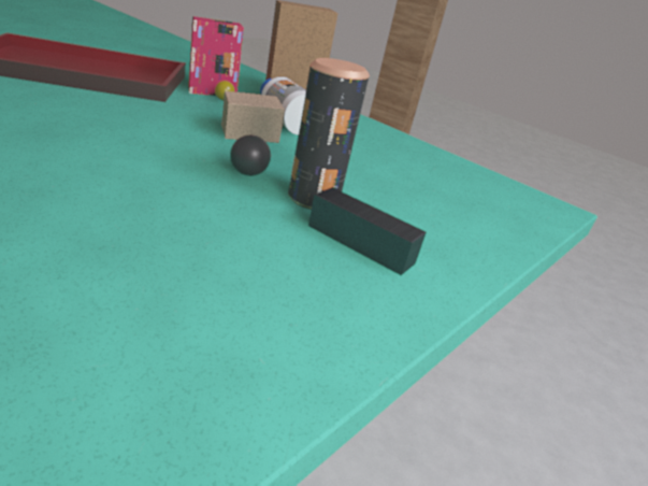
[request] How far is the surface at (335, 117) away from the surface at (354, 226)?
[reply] 10 cm.
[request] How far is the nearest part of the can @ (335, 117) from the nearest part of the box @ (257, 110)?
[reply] 13 cm.
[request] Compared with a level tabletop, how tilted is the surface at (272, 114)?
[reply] 90 degrees.
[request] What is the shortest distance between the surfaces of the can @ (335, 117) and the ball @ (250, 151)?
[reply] 3 cm.
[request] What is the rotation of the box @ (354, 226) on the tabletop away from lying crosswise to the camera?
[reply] 36 degrees.
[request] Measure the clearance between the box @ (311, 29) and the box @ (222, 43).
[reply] 5 cm.
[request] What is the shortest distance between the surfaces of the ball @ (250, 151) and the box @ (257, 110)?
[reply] 8 cm.
